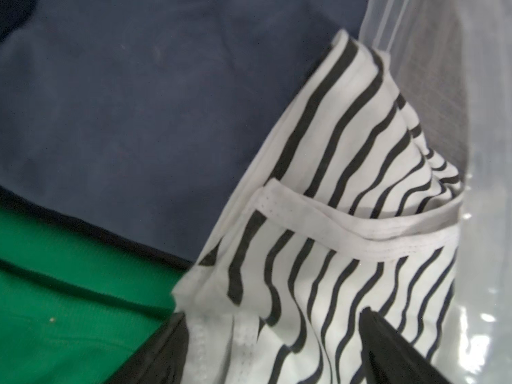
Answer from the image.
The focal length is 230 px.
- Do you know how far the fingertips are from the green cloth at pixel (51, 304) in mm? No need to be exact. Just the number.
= 96
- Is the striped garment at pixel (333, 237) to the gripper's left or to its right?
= right
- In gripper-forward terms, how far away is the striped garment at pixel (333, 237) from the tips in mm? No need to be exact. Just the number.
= 47
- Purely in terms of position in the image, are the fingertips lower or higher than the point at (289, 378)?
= higher
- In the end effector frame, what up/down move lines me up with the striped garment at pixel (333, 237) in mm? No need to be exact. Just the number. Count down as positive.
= -10
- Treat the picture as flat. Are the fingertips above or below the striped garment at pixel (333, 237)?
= below
